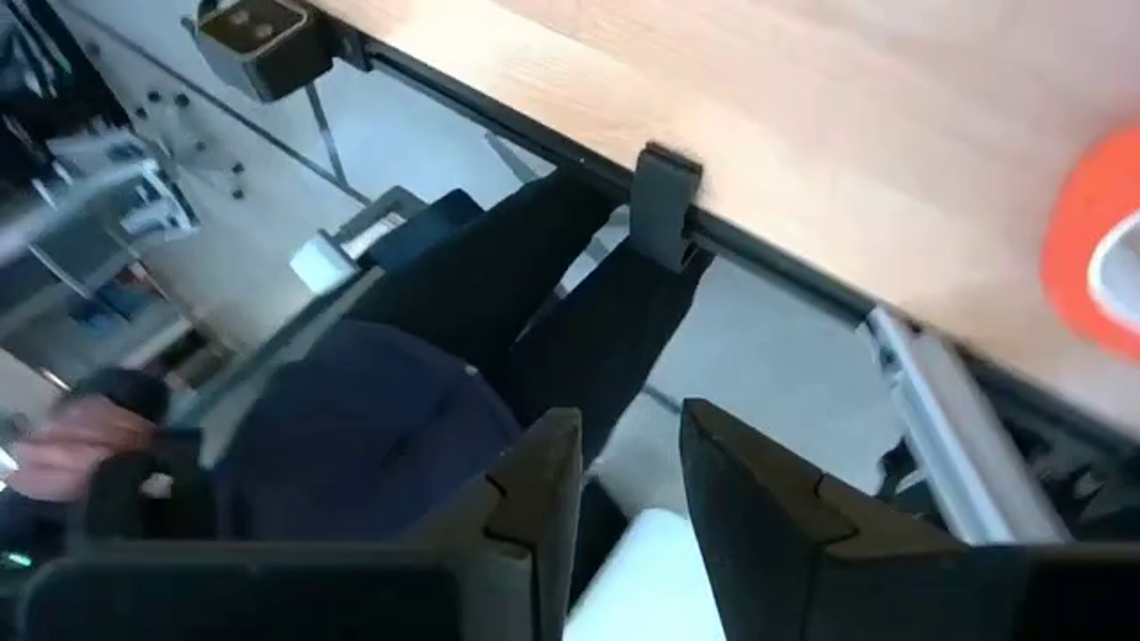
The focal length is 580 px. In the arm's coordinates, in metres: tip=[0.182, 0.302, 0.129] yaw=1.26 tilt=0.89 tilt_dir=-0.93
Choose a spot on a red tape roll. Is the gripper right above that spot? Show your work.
Red tape roll: pixel (1098, 205)
Where the gripper would land: (867, 84)
Gap right in the image ≈ 0.059 m
Gap up in the image ≈ 0.006 m (measured in the arm's xy plane; from this camera angle, the point appears below the landing spot)
Image right, in the arm's axes = (cos(yaw), sin(yaw)) = (cos(1.26), sin(1.26)) = (0.306, 0.952)
Image up, in the arm's axes = (-sin(yaw), cos(yaw)) = (-0.952, 0.306)
Move = gap right × image right + gap up × image up = 0.059 × (0.306, 0.952) + 0.006 × (-0.952, 0.306) = (0.012, 0.058) m
Goal = tip + move = (0.182, 0.302) + (0.012, 0.058) = (0.194, 0.360) m
Length of the move = √(0.012² + 0.058²) = 0.059 m
Lined up (within 0.02 m)? 0.059 ≥ 0.02, so no
